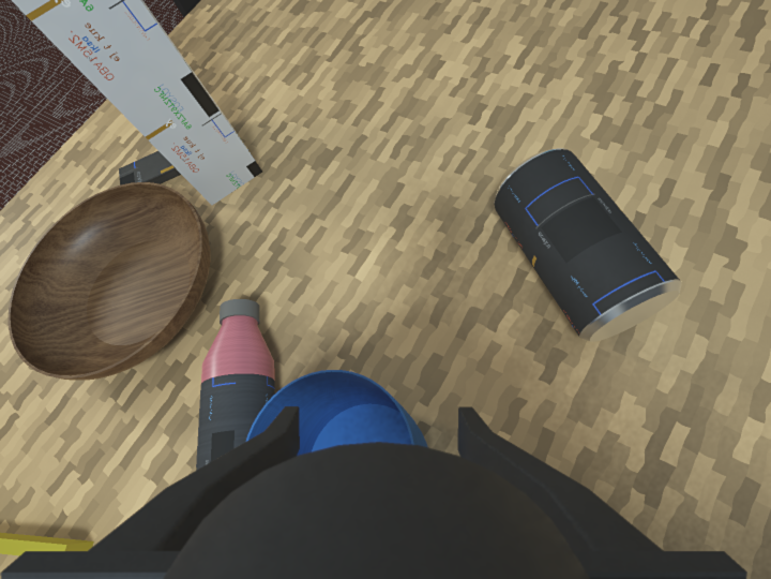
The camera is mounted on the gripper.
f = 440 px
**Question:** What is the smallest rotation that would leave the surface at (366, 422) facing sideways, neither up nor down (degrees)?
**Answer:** Roughly 90°

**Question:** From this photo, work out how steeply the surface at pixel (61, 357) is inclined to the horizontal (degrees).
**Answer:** Roughly 44°

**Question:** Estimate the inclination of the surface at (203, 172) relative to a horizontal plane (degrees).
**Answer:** Roughly 90°

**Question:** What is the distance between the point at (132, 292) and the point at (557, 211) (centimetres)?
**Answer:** Roughly 36.6 centimetres

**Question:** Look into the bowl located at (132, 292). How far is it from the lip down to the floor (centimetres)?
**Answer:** Roughly 4.0 centimetres

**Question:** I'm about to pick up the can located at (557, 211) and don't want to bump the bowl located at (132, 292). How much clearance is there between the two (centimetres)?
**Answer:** Roughly 23.2 centimetres

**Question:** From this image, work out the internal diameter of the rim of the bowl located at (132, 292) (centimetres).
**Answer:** Roughly 17.5 centimetres

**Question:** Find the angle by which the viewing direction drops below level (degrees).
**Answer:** Roughly 63°

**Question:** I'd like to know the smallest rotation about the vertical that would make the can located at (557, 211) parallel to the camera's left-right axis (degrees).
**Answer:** Roughly 68°

